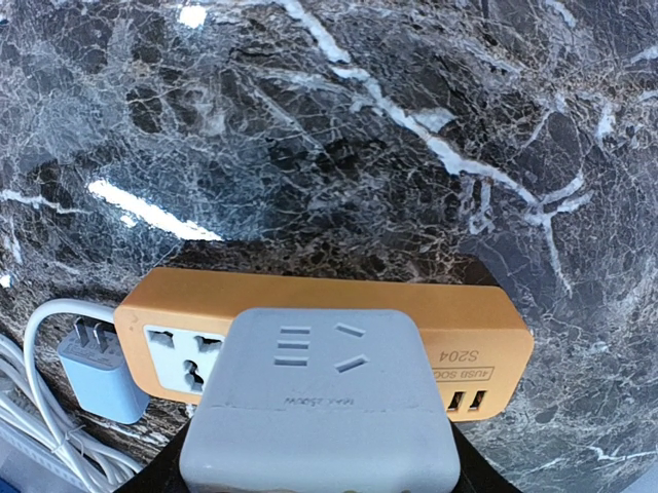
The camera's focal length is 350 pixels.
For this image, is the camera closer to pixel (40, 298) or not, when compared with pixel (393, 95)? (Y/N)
N
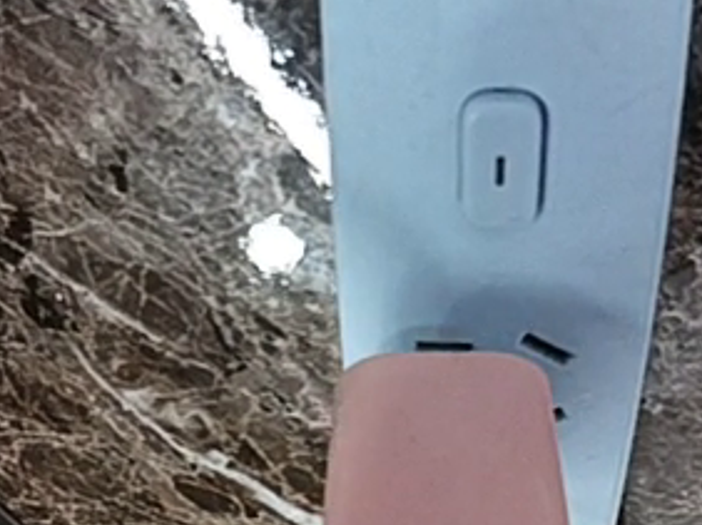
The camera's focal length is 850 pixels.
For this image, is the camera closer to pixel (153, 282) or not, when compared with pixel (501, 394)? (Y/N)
N
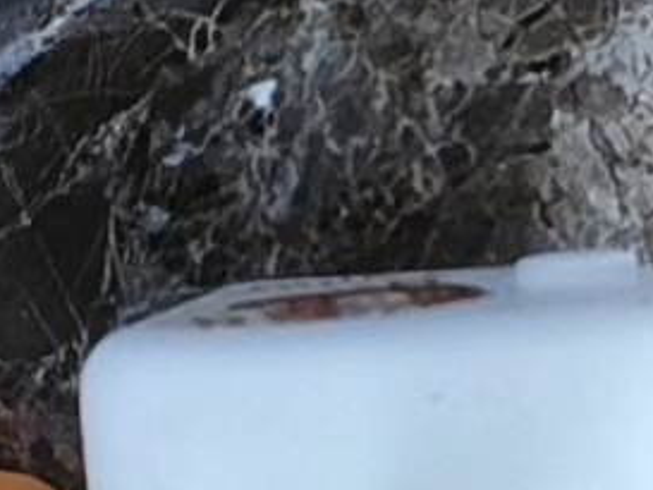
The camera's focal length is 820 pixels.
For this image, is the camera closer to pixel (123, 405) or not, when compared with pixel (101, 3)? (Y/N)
Y
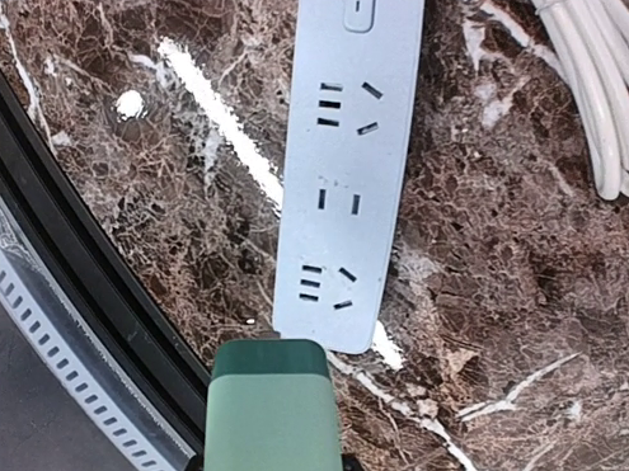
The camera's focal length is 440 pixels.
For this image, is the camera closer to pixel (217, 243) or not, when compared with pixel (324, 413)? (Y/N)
N
